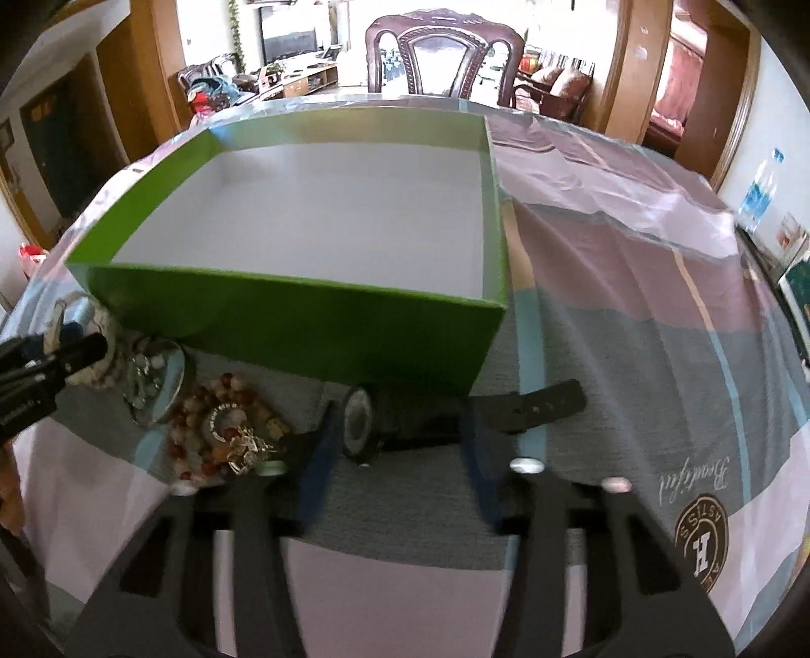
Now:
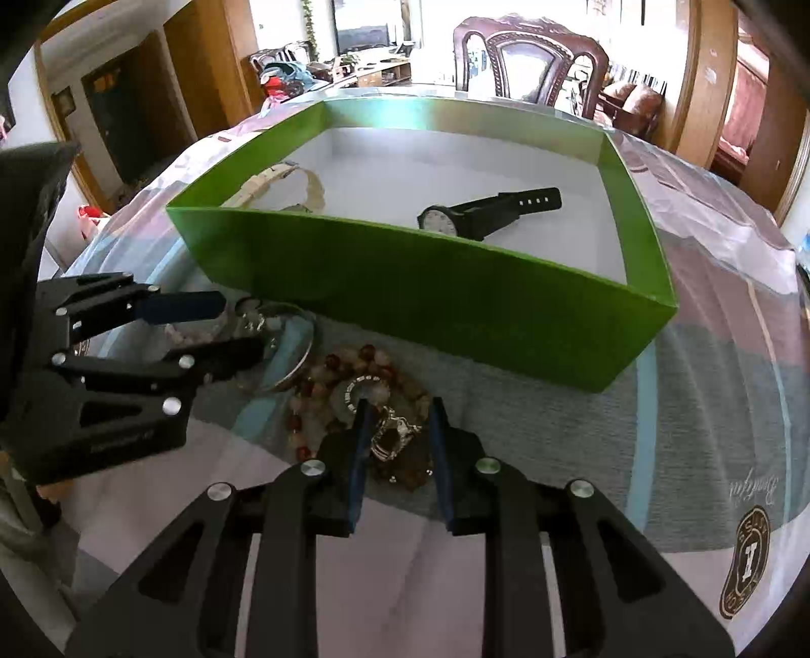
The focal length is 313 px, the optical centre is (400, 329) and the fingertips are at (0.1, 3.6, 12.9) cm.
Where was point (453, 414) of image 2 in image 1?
[301, 433]
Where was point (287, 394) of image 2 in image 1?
[168, 426]
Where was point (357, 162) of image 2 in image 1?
[246, 184]
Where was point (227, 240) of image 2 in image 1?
[115, 288]
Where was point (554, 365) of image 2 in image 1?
[409, 376]
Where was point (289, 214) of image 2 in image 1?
[162, 266]
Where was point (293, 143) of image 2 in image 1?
[182, 175]
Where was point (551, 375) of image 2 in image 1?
[406, 386]
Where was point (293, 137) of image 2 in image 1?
[182, 169]
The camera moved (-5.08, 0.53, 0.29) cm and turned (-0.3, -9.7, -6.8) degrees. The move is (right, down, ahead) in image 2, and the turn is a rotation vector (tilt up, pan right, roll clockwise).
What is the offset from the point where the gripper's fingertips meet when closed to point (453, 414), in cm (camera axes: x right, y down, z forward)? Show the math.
Same point in image 1: (301, 433)
Lens distortion: too large to triangulate
Depth ~ 13.9 cm
Right of the camera = (x - centre x) * depth / focal length = (453 - 400) * 13.9 / 313 = 2.4 cm
Down from the camera = (y - centre y) * depth / focal length = (414 - 329) * 13.9 / 313 = 3.8 cm
From the fingertips = (right, down, depth) - fingertips = (2.4, 3.8, 13.9) - (0.1, 3.6, 12.9) = (2.3, 0.2, 1.0) cm
Would the fingertips close on that exact spot? maybe
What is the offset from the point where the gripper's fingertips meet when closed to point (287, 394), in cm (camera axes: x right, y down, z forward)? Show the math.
Same point in image 1: (168, 426)
Lens distortion: too large to triangulate
Depth ~ 15.1 cm
Right of the camera ~ -5.8 cm
Down from the camera ~ 3.3 cm
From the fingertips = (right, down, depth) - fingertips = (-5.8, 3.3, 15.1) - (0.1, 3.6, 12.9) = (-5.9, -0.3, 2.2) cm
Would the fingertips close on that exact spot? no
